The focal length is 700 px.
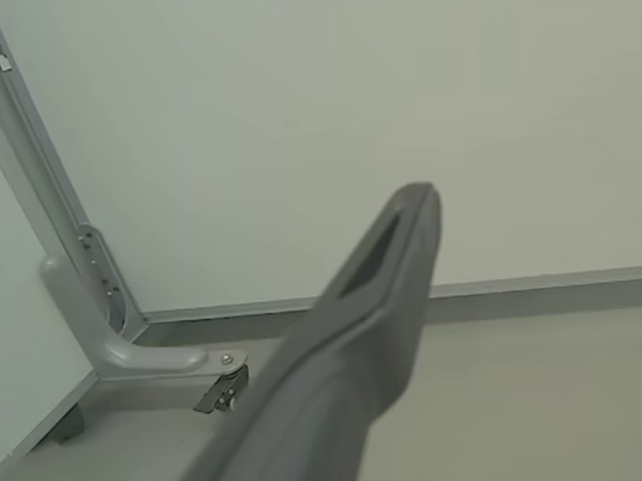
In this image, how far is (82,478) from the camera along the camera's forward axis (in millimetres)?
1046

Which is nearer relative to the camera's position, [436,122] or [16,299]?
[436,122]

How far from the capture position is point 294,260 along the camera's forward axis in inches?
41.64

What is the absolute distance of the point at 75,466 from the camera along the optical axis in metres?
1.078

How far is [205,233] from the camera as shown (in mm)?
1088

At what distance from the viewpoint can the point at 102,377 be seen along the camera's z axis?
109.4 centimetres

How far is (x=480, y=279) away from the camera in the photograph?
0.962 meters

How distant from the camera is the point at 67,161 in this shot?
3.621 ft

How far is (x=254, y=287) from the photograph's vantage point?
1108 millimetres

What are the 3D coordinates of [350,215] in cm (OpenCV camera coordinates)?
(4.1, -3.4, 98.2)

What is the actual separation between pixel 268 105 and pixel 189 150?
14.0 cm

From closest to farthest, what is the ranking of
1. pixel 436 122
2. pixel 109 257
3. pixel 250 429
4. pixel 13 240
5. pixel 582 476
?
pixel 250 429 → pixel 582 476 → pixel 436 122 → pixel 13 240 → pixel 109 257

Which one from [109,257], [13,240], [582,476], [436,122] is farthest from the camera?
[109,257]

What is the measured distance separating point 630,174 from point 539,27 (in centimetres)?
21.9

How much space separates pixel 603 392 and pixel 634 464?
0.116 m

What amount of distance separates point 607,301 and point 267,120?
0.524 meters

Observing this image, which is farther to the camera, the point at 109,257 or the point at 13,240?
the point at 109,257

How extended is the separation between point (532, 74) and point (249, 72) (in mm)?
361

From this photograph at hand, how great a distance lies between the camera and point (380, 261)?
99 millimetres

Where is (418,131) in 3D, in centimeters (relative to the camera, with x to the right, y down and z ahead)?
(11.8, -13.6, 88.2)

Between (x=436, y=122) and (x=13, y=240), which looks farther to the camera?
(x=13, y=240)

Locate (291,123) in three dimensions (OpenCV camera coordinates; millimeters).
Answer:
(-37, -152, 943)

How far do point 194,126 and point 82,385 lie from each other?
14.66 inches
